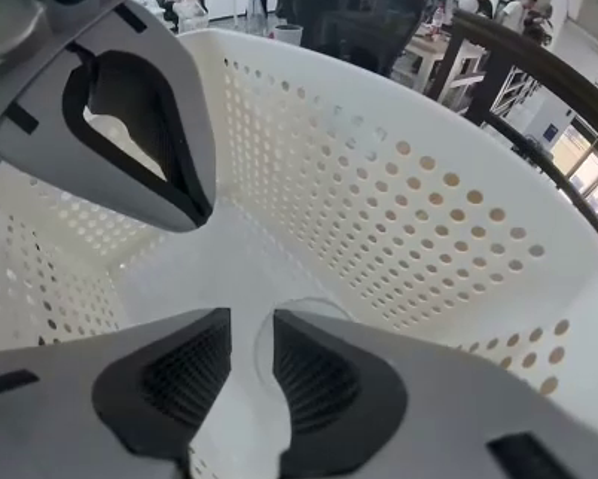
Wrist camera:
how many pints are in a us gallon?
8 pints
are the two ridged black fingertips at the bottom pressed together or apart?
they're apart, with a gap between them.
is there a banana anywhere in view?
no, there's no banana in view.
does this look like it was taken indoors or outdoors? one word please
indoors
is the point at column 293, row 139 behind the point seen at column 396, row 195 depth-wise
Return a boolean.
true
